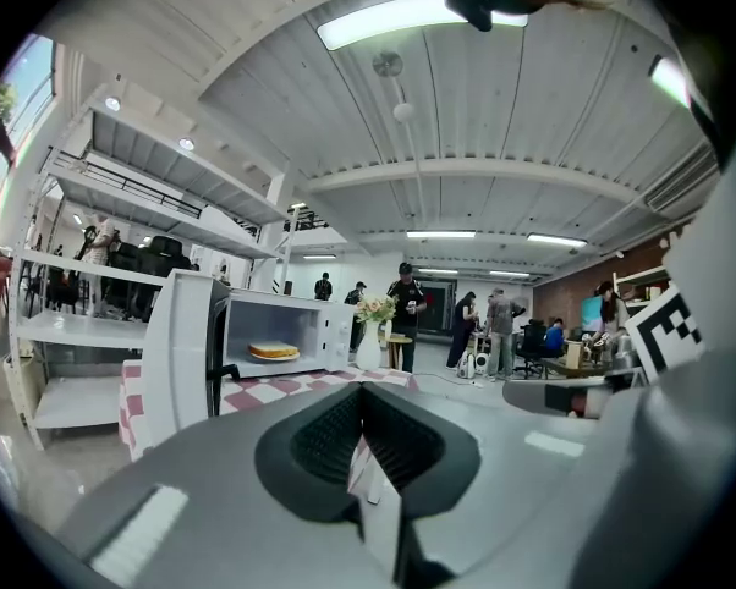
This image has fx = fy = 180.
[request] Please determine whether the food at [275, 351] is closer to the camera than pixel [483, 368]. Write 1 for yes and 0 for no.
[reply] 1
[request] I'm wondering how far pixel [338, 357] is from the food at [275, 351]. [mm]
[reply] 212 mm
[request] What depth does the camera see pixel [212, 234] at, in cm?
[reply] 108.5 cm
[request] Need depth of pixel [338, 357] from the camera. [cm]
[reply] 61.8 cm
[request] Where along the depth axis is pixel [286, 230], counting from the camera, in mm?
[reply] 4935 mm
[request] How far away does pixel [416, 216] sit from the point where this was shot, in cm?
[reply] 325.8 cm
